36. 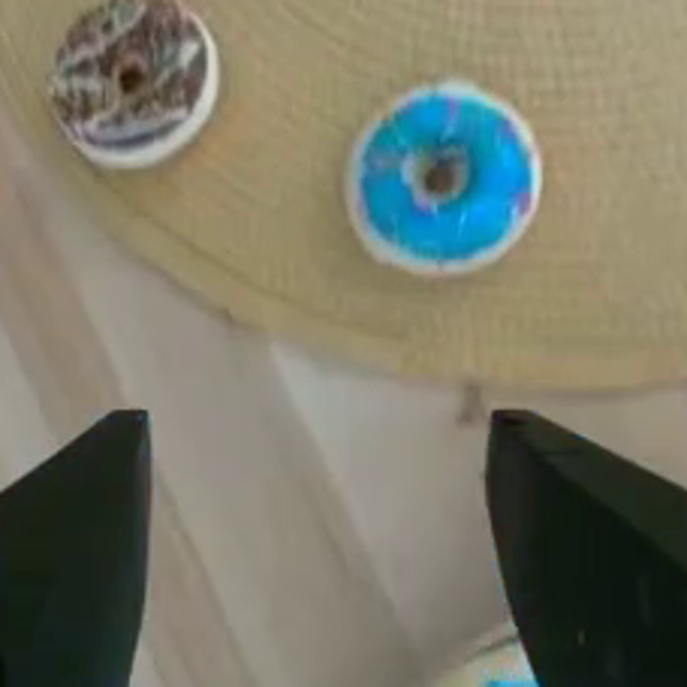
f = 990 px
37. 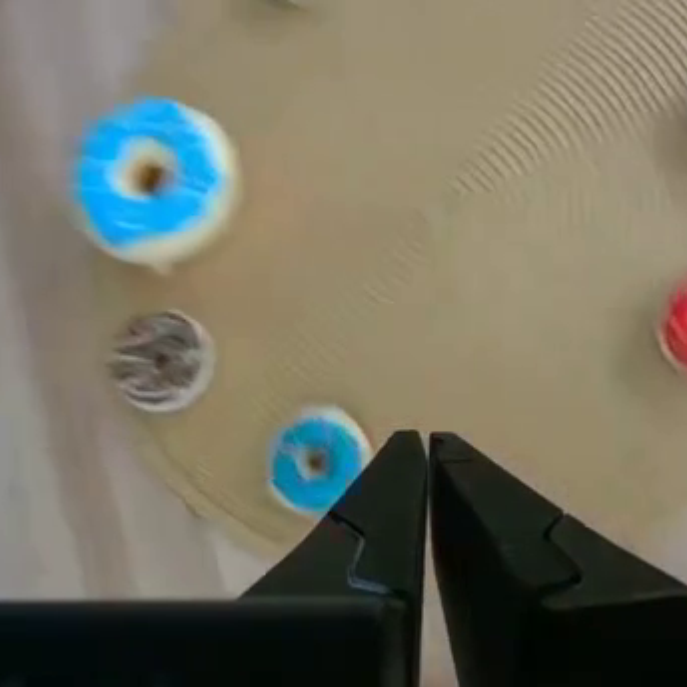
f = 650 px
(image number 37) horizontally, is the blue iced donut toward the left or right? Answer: Left.
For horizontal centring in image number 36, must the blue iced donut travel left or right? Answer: Left.
